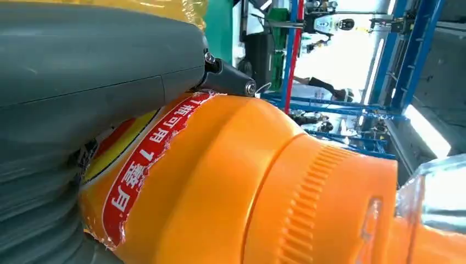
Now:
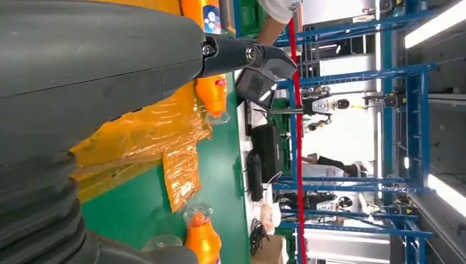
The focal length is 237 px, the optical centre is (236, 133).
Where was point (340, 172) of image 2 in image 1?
[329, 95]
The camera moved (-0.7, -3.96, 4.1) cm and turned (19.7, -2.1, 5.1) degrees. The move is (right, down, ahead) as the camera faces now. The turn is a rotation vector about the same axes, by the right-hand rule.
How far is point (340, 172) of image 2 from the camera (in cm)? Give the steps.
Same point in image 1: (329, 95)
Lens distortion: small
Without the rotation = (329, 95) rotated by (-19.7, 2.1, -5.1) degrees = (339, 169)
Parallax in y = 169 − 172 = -3 px, too small to triangulate
Estimated depth ≈ 266.3 cm
